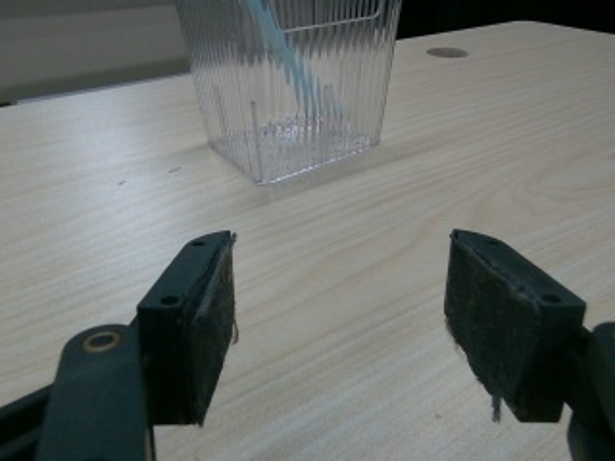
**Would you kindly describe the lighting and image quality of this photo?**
Dim lighting, slightly soft and grainy

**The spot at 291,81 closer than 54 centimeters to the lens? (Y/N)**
Y

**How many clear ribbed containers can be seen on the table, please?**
There is one clear ribbed container on the table.

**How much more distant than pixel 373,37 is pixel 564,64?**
21.7 centimeters

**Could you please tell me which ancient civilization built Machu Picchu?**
Machu Picchu was built by the Inca civilization in the 15th century.

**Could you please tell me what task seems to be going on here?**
The open gripper seems to be approaching a clear ribbed container on a table, perhaps to pick it up or take something from it.

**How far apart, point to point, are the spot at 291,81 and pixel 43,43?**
138.6 centimeters

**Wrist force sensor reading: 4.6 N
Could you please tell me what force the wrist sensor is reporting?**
4.6 N

